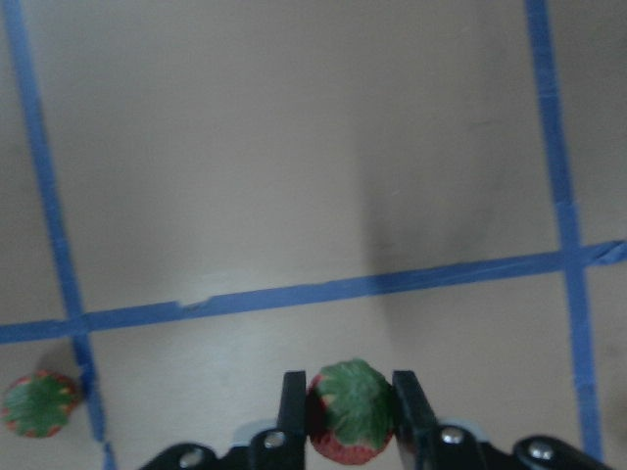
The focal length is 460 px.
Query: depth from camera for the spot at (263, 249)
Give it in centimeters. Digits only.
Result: 22.0
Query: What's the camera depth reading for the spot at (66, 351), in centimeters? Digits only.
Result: 23.1
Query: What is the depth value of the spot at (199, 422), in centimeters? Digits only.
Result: 23.0
